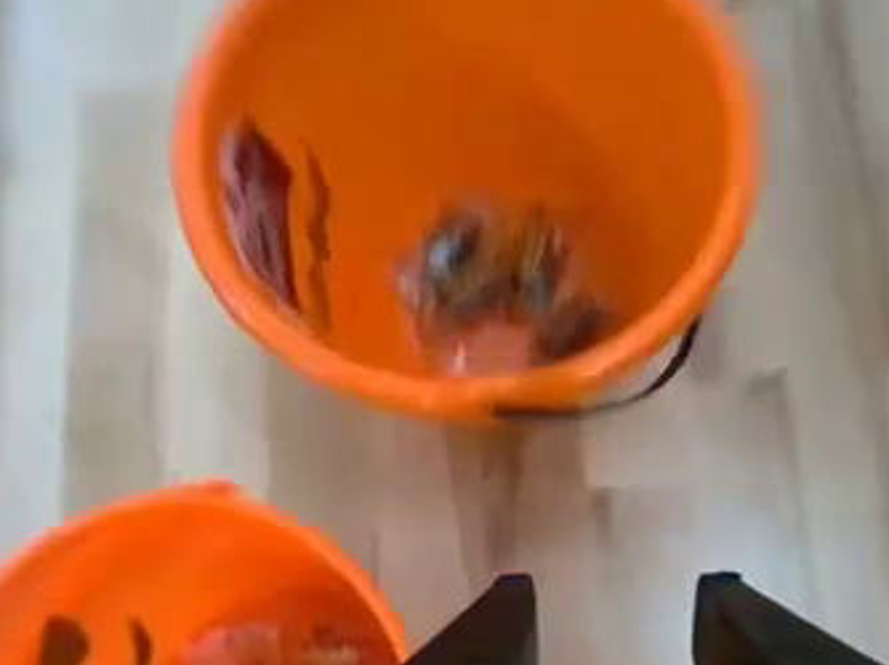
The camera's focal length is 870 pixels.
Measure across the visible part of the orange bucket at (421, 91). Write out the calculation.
Actual span ≈ 16.2 cm
Opposite edges: (177, 196), (751, 196)
Span in the image = 751 − 177 = 574 px
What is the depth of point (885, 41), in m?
0.410
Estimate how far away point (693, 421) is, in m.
0.366
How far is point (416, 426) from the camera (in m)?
0.365
